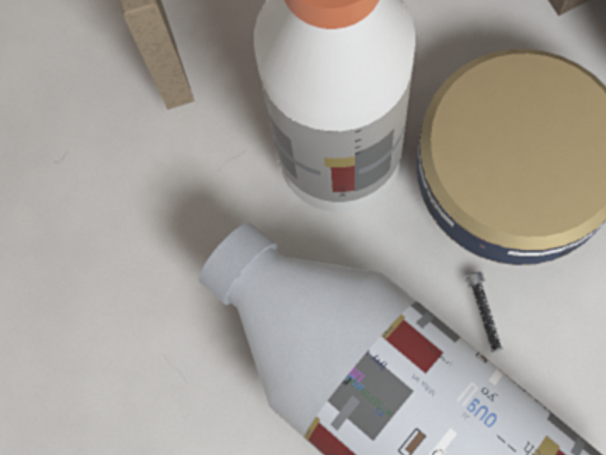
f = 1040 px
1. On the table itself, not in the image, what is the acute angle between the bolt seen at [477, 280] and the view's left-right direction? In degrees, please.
About 75 deg.
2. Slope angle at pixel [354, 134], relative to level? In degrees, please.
About 90 deg.
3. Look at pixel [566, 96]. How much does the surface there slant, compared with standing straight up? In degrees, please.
About 90 deg.
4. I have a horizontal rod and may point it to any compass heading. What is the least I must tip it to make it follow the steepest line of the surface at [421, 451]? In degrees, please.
About 19 deg.
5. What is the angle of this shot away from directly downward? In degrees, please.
About 15 deg.
